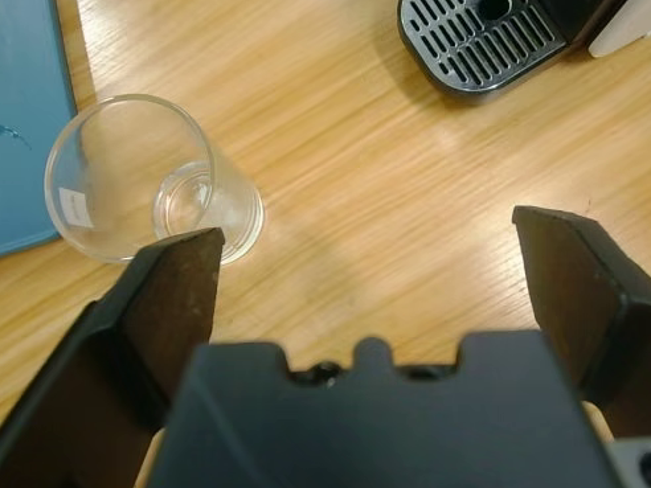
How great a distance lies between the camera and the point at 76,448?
69mm

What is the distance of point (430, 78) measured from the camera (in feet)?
0.74

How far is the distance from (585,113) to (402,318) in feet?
0.56

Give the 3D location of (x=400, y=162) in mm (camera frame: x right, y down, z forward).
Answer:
(47, -51, 242)

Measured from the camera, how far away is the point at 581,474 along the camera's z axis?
0.126 ft

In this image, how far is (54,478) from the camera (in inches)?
2.53

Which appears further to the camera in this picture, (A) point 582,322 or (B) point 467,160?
(B) point 467,160

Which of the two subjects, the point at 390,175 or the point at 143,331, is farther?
the point at 390,175

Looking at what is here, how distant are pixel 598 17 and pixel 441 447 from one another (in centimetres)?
24.3

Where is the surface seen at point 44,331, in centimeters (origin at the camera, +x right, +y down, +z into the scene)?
(-17.3, 5.4, 26.0)

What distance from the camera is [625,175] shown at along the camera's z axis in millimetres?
223

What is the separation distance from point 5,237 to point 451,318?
283 mm

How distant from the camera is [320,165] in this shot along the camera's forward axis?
0.25 meters

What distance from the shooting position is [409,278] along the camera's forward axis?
233mm

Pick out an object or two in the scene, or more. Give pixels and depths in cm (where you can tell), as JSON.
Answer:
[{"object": "drip grate", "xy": [484, 13], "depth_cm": 22.0}, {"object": "clear glass", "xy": [148, 177]}]

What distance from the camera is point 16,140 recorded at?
0.28 meters

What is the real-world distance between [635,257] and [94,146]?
29.7 cm

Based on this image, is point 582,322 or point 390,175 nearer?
point 582,322
